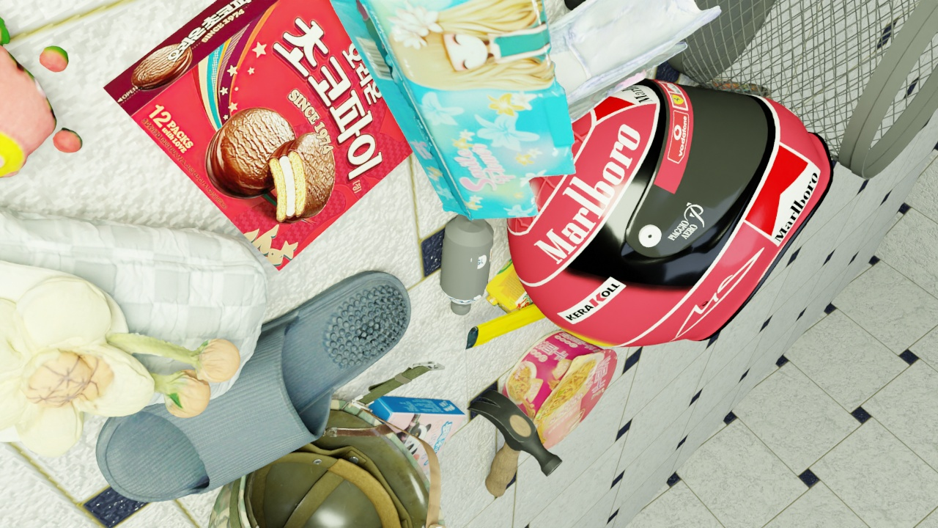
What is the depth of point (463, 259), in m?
0.61
